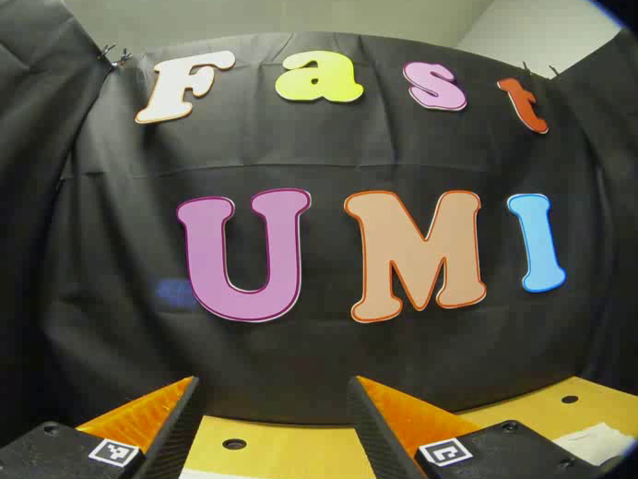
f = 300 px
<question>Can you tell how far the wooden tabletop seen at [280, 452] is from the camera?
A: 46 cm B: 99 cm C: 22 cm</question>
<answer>A</answer>
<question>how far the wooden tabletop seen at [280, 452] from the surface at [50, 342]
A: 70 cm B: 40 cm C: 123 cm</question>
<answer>A</answer>
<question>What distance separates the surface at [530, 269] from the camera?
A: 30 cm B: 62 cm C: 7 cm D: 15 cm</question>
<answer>B</answer>
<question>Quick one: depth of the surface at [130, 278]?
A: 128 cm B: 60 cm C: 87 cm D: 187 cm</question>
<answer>B</answer>
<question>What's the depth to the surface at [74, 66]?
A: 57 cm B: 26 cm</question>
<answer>A</answer>
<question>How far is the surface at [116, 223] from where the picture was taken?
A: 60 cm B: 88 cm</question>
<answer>A</answer>
